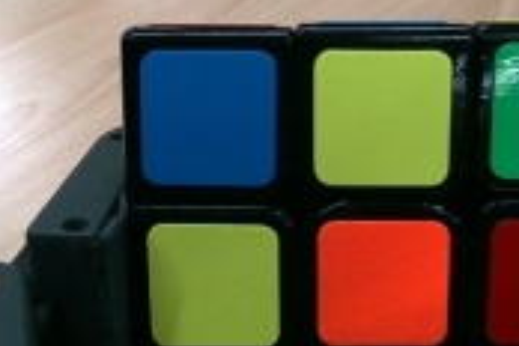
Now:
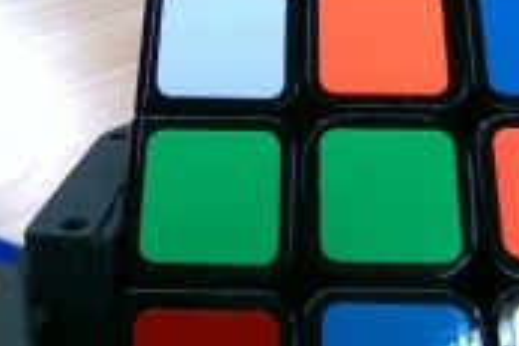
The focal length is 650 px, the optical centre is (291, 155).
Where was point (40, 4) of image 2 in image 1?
out of view
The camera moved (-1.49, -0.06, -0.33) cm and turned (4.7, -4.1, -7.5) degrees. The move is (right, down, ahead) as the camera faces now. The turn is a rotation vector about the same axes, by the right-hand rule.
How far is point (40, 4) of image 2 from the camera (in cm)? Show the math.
In image 1: out of view, so can't triangulate
Depth: about 39.7 cm
